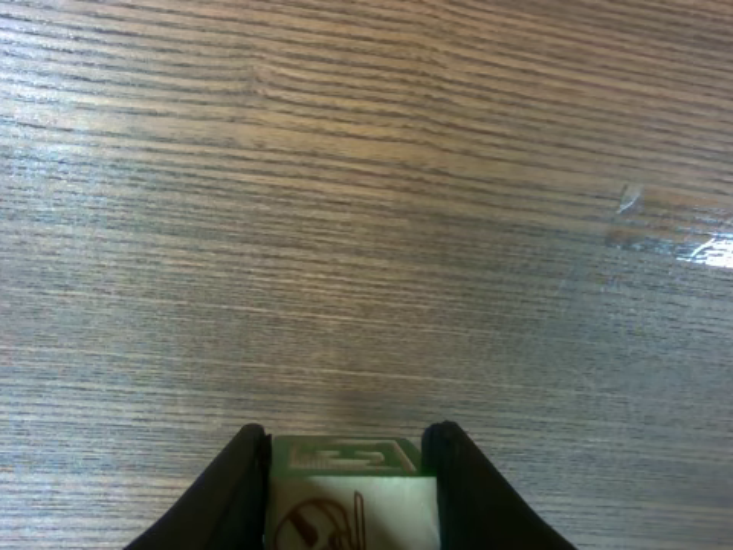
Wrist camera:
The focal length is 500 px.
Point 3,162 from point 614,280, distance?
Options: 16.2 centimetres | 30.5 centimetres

16.2 centimetres

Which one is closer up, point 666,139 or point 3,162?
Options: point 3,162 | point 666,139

point 3,162

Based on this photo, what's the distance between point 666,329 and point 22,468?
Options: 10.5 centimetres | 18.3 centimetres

18.3 centimetres

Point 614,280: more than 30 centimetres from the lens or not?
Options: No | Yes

No

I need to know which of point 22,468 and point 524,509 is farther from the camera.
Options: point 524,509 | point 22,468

point 22,468

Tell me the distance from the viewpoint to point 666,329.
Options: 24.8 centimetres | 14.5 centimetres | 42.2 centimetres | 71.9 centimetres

14.5 centimetres

